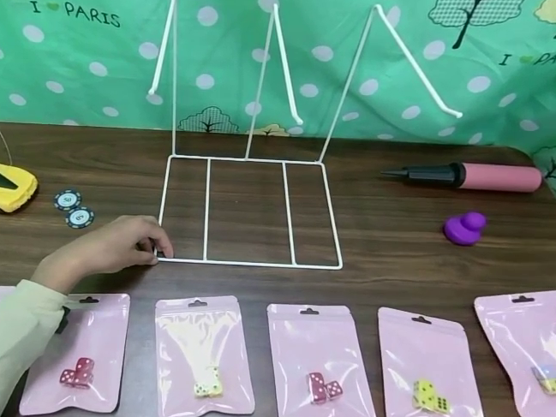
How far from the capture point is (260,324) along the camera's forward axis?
49.5 cm

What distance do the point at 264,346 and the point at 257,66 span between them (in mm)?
413

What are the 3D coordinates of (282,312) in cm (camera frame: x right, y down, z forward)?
(0.3, 14.3, 51.4)

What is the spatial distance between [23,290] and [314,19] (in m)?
0.46

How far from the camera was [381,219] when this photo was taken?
635mm

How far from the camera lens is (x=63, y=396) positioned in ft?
1.31

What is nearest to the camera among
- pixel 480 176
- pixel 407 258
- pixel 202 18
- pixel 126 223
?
pixel 126 223

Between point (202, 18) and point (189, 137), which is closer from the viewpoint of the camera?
point (202, 18)

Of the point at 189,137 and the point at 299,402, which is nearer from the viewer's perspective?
the point at 299,402

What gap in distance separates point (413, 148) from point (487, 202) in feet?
0.48

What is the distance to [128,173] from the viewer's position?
0.60 meters

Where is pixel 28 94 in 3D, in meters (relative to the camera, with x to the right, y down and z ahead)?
(-0.404, -0.206, 0.584)

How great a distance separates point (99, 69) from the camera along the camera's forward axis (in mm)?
538

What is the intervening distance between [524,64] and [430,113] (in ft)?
0.40

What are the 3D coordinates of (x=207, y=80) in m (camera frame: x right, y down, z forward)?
(-0.104, -0.209, 0.572)

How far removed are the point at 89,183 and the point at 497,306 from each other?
0.58m

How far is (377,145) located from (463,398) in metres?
0.43

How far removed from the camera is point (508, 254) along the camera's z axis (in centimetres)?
63.5

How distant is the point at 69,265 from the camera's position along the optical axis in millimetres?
390

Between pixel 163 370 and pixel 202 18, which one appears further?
pixel 202 18

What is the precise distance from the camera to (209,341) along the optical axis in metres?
0.46

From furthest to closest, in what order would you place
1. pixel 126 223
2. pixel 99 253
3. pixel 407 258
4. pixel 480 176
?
pixel 480 176, pixel 407 258, pixel 126 223, pixel 99 253

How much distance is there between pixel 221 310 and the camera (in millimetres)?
496
